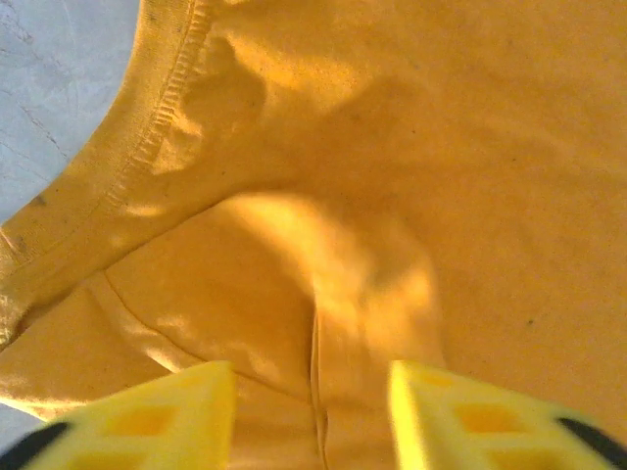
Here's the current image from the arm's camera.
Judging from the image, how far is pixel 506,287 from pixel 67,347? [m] Approximately 0.215 m
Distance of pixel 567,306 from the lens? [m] Approximately 0.203 m
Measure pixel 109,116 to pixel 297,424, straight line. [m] Approximately 0.169 m
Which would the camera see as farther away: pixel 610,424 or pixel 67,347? Pixel 610,424
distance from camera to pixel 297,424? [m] Approximately 0.192 m
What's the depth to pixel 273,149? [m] Approximately 0.178 m
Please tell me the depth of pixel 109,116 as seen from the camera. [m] Approximately 0.163 m
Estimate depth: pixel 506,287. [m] Approximately 0.197 m
